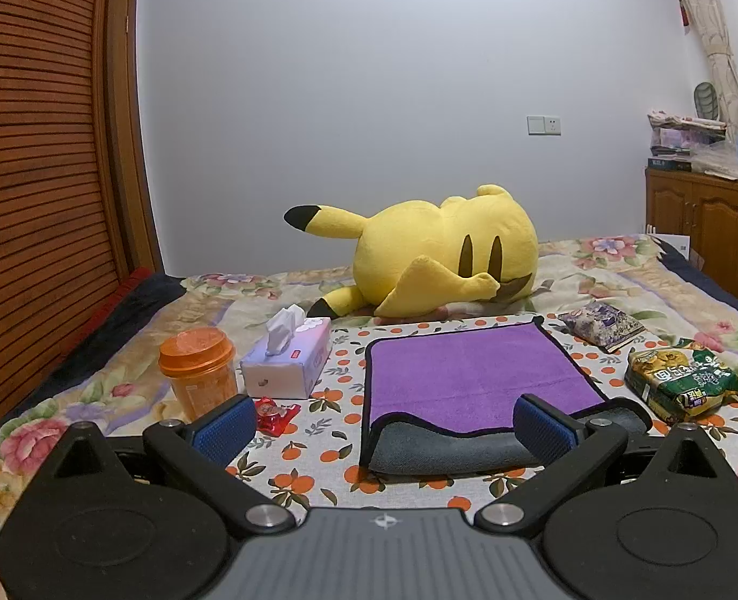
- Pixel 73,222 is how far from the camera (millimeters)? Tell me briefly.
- From the viewpoint of this photo, pixel 73,222 is 696 mm away.
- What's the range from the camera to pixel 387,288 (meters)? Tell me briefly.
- Along the camera's viewing axis, pixel 387,288 is 0.771 m out.
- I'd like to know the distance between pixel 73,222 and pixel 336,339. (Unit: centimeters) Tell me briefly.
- The segment joining pixel 73,222 and pixel 336,339 has a length of 64.8 cm.
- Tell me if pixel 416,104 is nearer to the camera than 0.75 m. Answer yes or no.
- No.
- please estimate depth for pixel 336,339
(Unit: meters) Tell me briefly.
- The estimated depth of pixel 336,339 from the camera is 0.687 m.
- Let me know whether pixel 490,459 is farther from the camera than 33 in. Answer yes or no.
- No.
